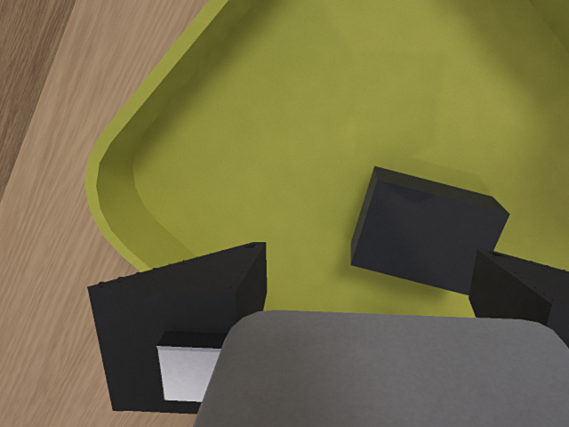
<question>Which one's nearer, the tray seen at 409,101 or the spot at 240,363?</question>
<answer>The spot at 240,363</answer>
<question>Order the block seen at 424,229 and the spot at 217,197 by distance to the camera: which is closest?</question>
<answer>The block seen at 424,229</answer>
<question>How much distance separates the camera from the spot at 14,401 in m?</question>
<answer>0.271 metres</answer>
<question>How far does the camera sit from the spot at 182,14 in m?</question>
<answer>0.175 metres</answer>
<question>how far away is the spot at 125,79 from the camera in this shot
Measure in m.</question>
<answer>0.189 metres</answer>
